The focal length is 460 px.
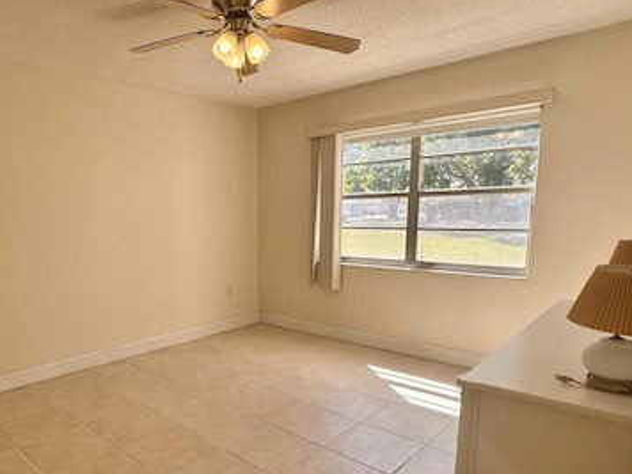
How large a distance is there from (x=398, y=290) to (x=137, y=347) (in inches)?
95.1

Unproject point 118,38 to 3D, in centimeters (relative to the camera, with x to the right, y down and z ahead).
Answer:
(-122, -120, 274)

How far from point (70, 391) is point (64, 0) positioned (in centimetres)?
249

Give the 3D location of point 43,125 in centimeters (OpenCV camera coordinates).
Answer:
(-203, -83, 316)

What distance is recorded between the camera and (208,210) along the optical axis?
455 centimetres

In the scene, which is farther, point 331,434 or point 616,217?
point 616,217

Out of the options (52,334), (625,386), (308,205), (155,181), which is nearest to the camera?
(625,386)

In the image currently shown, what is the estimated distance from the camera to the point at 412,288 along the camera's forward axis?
418cm

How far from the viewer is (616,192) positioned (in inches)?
134

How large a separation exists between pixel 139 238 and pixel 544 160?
10.3 feet

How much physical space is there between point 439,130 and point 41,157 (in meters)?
3.11

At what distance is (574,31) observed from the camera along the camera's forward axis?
3445 millimetres

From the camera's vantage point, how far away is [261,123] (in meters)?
5.05

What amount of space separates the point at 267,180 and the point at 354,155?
0.98 meters

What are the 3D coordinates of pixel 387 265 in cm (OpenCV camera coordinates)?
(60, 29, 440)

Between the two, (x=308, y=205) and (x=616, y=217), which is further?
(x=308, y=205)

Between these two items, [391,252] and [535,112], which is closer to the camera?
[535,112]

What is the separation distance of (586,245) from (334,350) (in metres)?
2.03

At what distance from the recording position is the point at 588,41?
3469 mm

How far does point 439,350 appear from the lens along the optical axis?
406 cm

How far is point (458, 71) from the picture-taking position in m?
3.89

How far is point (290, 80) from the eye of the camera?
4.04 m

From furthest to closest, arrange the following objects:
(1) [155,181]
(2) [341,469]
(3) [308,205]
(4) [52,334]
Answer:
(3) [308,205]
(1) [155,181]
(4) [52,334]
(2) [341,469]
